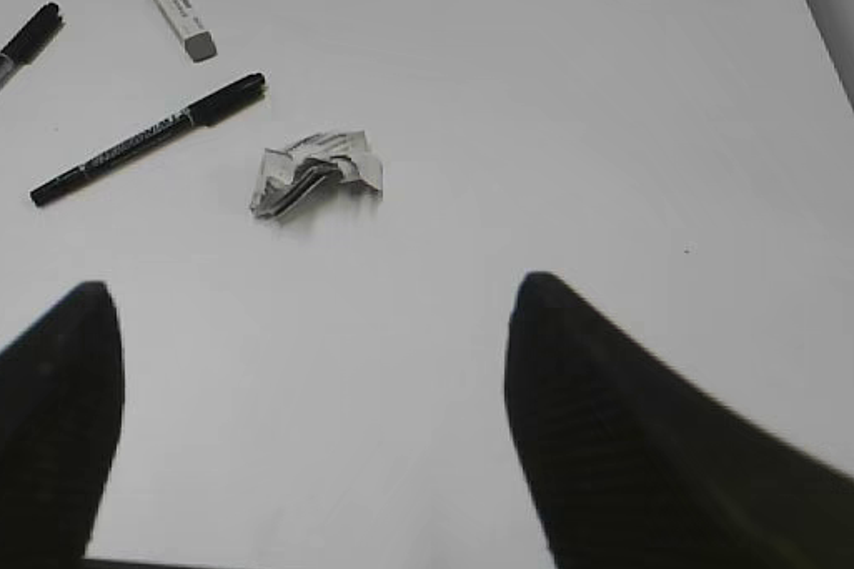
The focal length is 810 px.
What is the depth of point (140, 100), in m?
0.46
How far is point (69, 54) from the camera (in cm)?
47.6
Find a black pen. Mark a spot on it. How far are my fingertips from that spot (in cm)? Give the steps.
Where the fingertips would meet: pixel (319, 342), depth ≈ 12.1 cm
Black pen: pixel (233, 97), depth ≈ 44.7 cm
Ahead = object depth − fingertip depth = 44.7 − 12.1 = 32.6 cm
Right of the fingertips ≈ -5.0 cm
Down from the fingertips ≈ -6.6 cm
Straight-line distance = √(ahead² + right² + down²) = √(32.6² + (-5.0)² + (-6.6)²) = 33.6 cm
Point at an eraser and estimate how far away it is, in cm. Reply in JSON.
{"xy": [175, 5], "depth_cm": 48.9}
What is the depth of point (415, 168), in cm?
43.1
